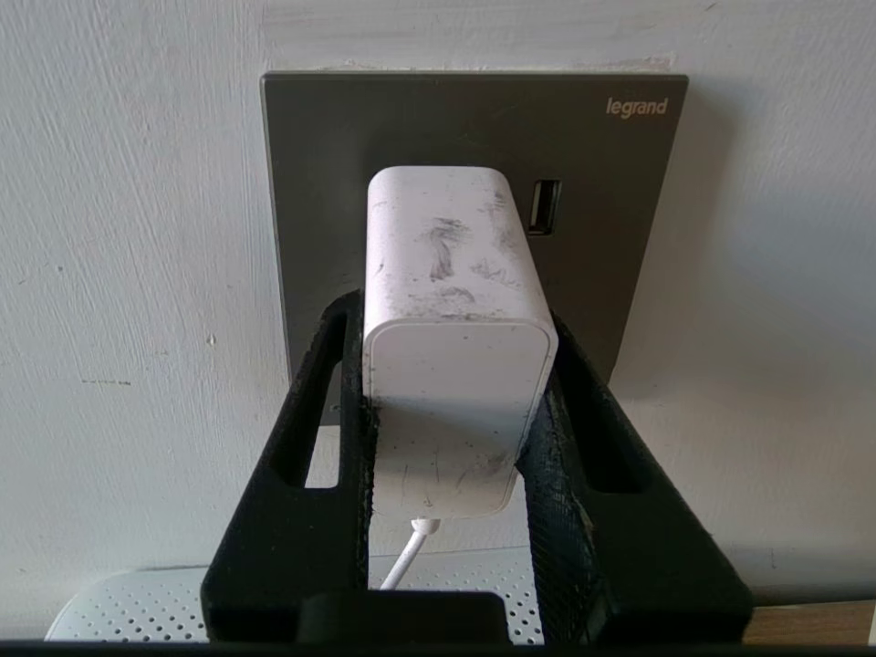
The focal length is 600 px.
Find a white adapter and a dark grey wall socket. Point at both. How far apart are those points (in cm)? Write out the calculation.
White adapter: pixel (457, 320), depth ≈ 9.1 cm
Dark grey wall socket: pixel (571, 130), depth ≈ 12.8 cm
Difference across the image ≈ 5.1 cm
Depth difference = 12.8 - 9.1 = 3.7 cm
Distance = √(difference across the image² + depth difference²) = √(5.1² + 3.7²) = 6.3 cm
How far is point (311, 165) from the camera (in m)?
0.130
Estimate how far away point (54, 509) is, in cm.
18.7
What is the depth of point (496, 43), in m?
0.125
